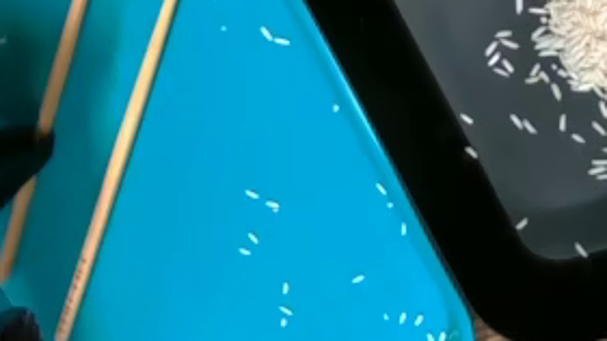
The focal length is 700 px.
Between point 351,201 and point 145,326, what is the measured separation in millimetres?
159

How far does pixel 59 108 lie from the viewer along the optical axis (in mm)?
359

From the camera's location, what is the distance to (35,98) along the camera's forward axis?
36.4cm

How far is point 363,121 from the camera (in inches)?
10.46

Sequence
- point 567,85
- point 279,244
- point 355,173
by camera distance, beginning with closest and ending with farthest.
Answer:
point 567,85, point 355,173, point 279,244

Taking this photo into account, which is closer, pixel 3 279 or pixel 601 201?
pixel 601 201

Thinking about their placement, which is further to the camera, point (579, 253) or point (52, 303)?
point (52, 303)

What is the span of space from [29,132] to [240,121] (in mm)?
105

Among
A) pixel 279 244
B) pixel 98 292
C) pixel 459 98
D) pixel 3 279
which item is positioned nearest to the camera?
pixel 459 98

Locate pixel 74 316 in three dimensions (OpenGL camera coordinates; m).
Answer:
(-0.127, -0.081, -0.421)

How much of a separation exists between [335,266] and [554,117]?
12.2cm

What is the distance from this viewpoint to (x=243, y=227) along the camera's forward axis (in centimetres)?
33.5

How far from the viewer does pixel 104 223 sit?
1.237 ft

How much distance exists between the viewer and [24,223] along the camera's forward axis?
16.14 inches

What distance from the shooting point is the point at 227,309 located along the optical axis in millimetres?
362

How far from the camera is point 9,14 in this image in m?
0.35

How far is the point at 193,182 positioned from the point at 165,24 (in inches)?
2.97

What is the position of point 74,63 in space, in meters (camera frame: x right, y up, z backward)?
(-0.108, 0.051, -0.342)

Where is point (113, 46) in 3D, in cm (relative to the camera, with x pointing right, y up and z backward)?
(-8.6, 5.7, -32.5)

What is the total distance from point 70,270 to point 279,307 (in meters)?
0.13

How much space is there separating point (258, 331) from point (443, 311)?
10.1 centimetres

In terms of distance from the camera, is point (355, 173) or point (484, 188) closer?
point (484, 188)

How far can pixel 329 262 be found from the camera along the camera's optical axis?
31.8cm
